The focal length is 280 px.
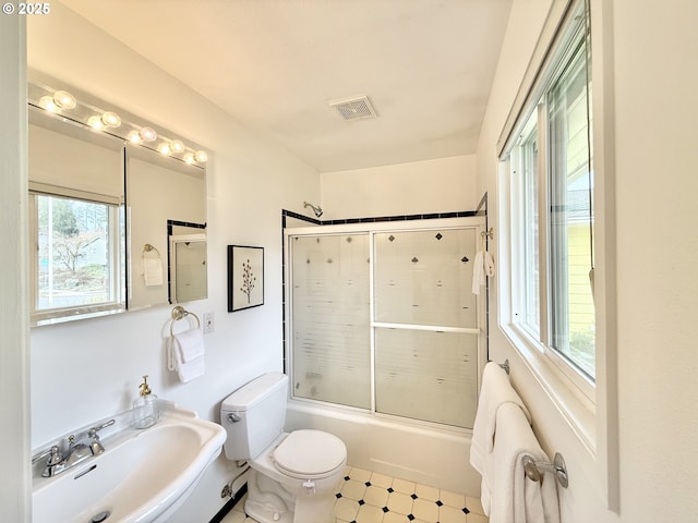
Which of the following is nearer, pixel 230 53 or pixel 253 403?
pixel 230 53

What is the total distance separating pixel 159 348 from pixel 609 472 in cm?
166

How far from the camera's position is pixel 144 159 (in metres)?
1.34

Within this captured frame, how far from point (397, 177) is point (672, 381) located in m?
2.60

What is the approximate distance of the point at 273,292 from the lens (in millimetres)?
2258

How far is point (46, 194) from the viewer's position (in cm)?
100

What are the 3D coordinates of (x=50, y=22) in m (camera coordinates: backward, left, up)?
(-1.02, 1.10, 0.88)

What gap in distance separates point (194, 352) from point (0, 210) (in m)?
1.25

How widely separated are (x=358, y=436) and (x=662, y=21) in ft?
8.11

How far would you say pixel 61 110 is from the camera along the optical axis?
3.44ft

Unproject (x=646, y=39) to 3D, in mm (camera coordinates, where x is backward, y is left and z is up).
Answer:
(-395, -422, 315)

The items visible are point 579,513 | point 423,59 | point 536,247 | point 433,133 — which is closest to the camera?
point 579,513

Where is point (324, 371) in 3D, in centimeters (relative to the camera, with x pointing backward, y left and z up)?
(-248, 22, -98)

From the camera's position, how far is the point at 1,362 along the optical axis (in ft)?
1.26

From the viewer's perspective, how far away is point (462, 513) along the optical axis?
1.73 m

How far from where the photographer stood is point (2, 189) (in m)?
0.40

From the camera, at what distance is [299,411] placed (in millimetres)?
2320

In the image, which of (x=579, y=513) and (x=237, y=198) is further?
(x=237, y=198)

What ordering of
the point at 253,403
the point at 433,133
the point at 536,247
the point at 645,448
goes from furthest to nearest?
the point at 433,133 → the point at 253,403 → the point at 536,247 → the point at 645,448

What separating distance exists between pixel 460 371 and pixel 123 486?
2006 millimetres

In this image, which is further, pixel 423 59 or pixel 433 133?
pixel 433 133

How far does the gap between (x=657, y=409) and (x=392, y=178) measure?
8.56ft

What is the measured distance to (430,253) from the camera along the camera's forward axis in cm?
221
